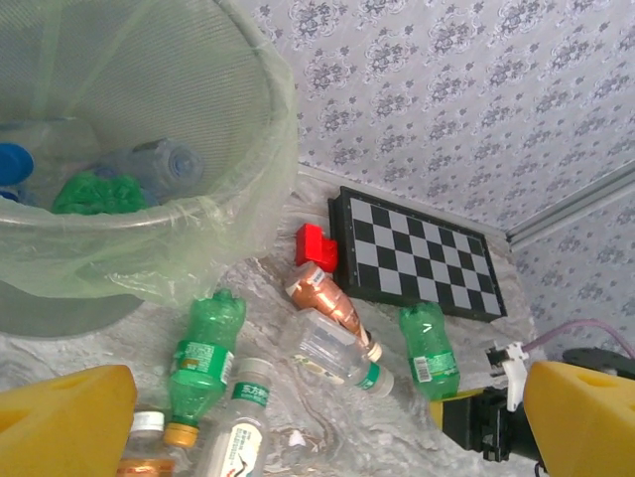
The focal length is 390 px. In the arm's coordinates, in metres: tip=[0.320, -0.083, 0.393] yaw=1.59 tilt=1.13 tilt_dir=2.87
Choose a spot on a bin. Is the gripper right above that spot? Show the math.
Bin: pixel (198, 229)
Where the gripper would land: (122, 473)
Offset right in the image ≈ -0.022 m, after correcting for the viewing angle (in raw pixels, the point is right of the landing spot)
Offset up in the image ≈ 0.097 m
Image right, in the arm's axes = (cos(yaw), sin(yaw)) = (cos(1.59), sin(1.59)) = (-0.019, 1.000)
Image up, in the arm's axes = (-sin(yaw), cos(yaw)) = (-1.000, -0.019)
Move = offset right × image right + offset up × image up = -0.022 × (-0.019, 1.000) + 0.097 × (-1.000, -0.019) = (-0.097, -0.024) m
New position = tip + move = (0.320, -0.083) + (-0.097, -0.024) = (0.223, -0.107) m
Length of the move = √((-0.097)² + (-0.024)²) = 0.100 m
Lined up (within 0.02 m)? 0.100 ≥ 0.02, so no
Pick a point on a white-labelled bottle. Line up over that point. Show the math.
White-labelled bottle: pixel (238, 427)
Where the gripper would land: (122, 473)
Offset right in the image ≈ 0.089 m
Offset up in the image ≈ 0.039 m
Image right, in the arm's axes = (cos(yaw), sin(yaw)) = (cos(1.59), sin(1.59)) = (-0.019, 1.000)
Image up, in the arm's axes = (-sin(yaw), cos(yaw)) = (-1.000, -0.019)
Move = offset right × image right + offset up × image up = 0.089 × (-0.019, 1.000) + 0.039 × (-1.000, -0.019) = (-0.041, 0.088) m
New position = tip + move = (0.320, -0.083) + (-0.041, 0.088) = (0.279, 0.005) m
Length of the move = √((-0.041)² + 0.088²) = 0.097 m
Lined up to begin with (within 0.02 m)? 0.097 ≥ 0.02, so no
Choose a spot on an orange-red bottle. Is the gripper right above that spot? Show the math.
Orange-red bottle: pixel (322, 298)
Where the gripper would land: (122, 473)
Offset right in the image ≈ 0.181 m
Offset up in the image ≈ 0.199 m
Image right, in the arm's axes = (cos(yaw), sin(yaw)) = (cos(1.59), sin(1.59)) = (-0.019, 1.000)
Image up, in the arm's axes = (-sin(yaw), cos(yaw)) = (-1.000, -0.019)
Move = offset right × image right + offset up × image up = 0.181 × (-0.019, 1.000) + 0.199 × (-1.000, -0.019) = (-0.202, 0.177) m
New position = tip + move = (0.320, -0.083) + (-0.202, 0.177) = (0.118, 0.094) m
Length of the move = √((-0.202)² + 0.177²) = 0.269 m
Lined up (within 0.02 m)? 0.269 ≥ 0.02, so no
